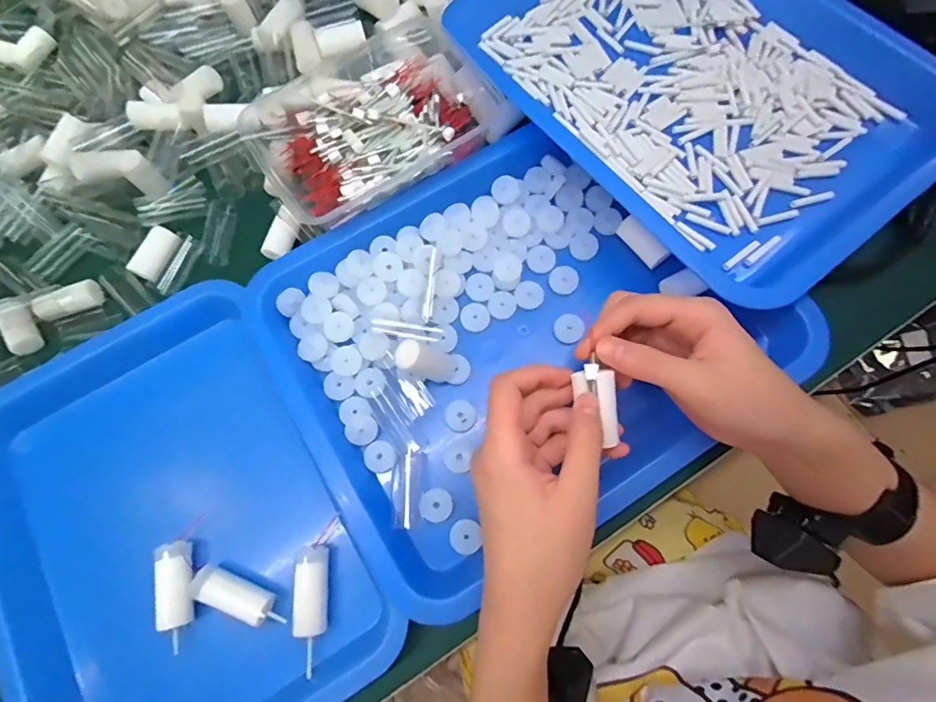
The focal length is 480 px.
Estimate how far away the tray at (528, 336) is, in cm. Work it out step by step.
Endpoints: (387, 598), (816, 306)
Real span ≈ 36.5 cm
Apparent span = sqrt((816 - 387)^2 + (598 - 306)^2) = 519 px
Depth = focal length * real span / apparent span = 480 * 36.5 / 519 = 33.8 cm
